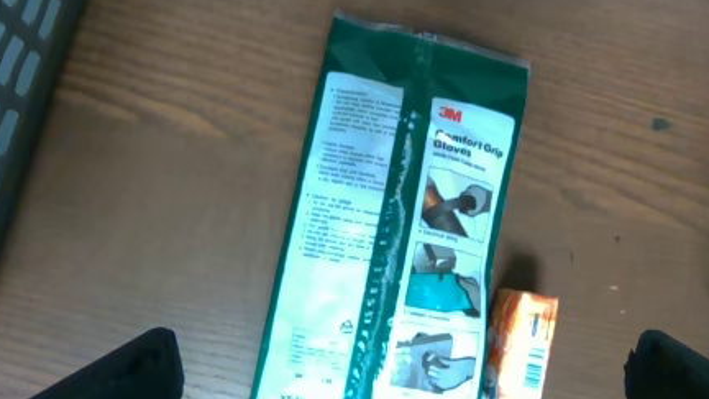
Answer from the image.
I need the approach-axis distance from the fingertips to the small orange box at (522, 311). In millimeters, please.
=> 182 millimeters.
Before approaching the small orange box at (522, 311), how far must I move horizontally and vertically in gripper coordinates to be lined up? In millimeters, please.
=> Right 74 millimeters and down 146 millimeters.
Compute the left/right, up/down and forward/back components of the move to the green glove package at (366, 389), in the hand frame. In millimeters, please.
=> Left 20 millimeters, down 179 millimeters and forward 152 millimeters.
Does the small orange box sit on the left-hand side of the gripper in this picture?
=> No.
